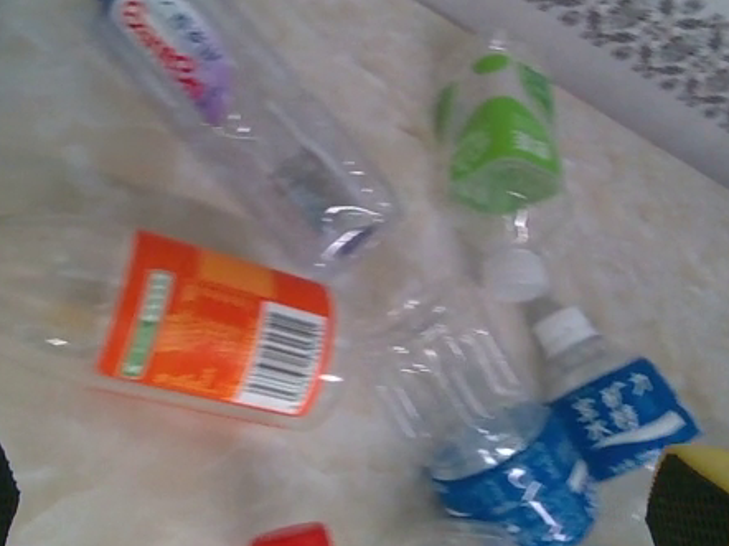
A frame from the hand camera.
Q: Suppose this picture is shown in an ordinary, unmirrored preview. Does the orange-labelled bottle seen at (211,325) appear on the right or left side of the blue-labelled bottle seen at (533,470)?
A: left
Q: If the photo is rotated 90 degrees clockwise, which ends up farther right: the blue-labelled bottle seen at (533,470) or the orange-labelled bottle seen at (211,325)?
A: the orange-labelled bottle
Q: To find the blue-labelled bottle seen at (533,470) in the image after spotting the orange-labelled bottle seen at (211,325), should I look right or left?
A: right
